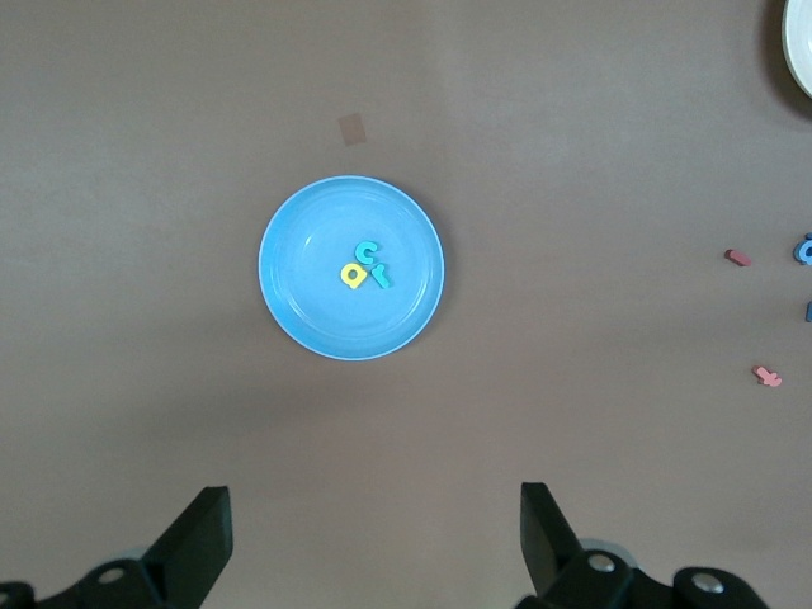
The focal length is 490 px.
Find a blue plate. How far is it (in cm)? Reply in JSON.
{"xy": [339, 320], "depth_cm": 55.5}
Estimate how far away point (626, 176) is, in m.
0.529
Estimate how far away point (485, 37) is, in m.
0.500
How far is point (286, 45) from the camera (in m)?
0.500
